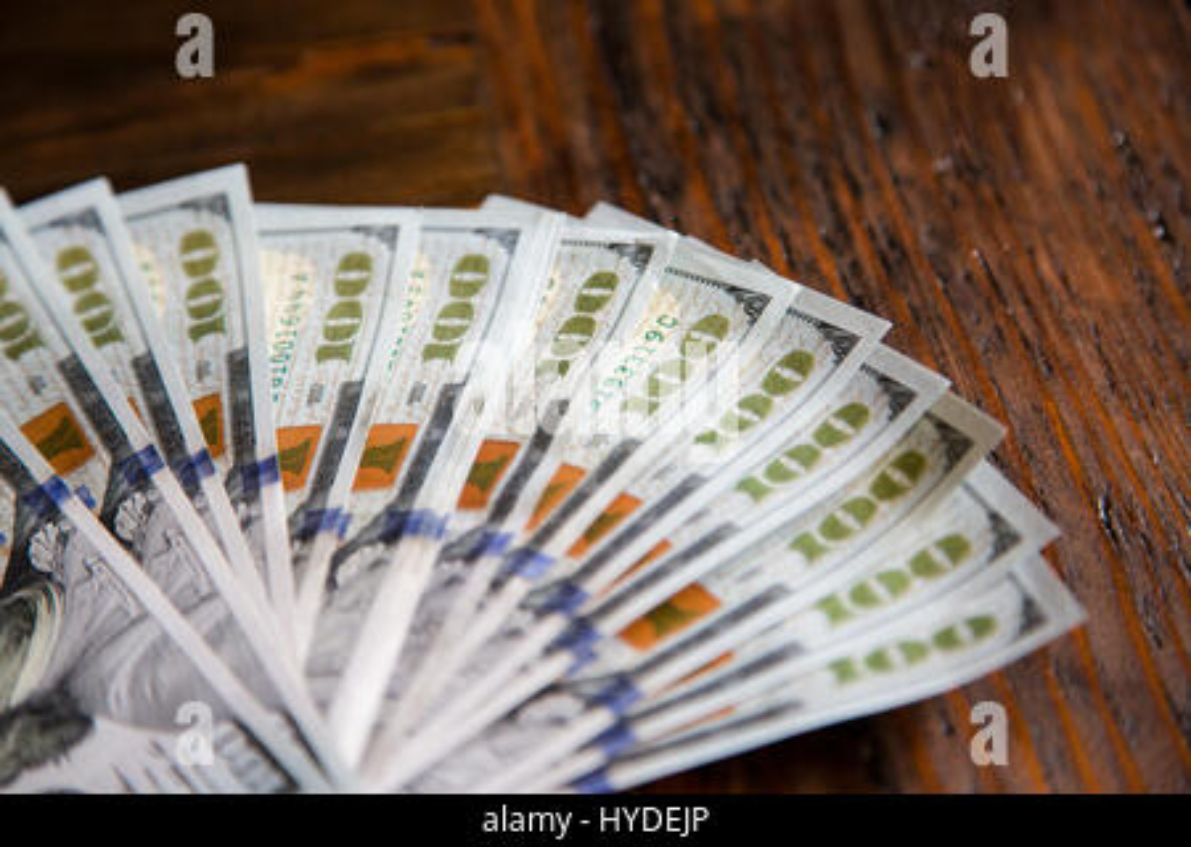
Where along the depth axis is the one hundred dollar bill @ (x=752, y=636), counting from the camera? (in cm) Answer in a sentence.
I'd say 25.5 cm.

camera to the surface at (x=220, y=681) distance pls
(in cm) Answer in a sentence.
It's 25.1 cm away.

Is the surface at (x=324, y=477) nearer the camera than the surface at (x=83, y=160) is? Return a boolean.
true

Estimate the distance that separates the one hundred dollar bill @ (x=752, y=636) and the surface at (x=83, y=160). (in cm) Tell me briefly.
Around 15.4 cm.

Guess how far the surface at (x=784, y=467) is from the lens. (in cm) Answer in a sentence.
I'd say 27.3 cm.

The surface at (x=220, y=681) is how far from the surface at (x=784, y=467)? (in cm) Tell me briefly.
About 8.7 cm, straight-line.

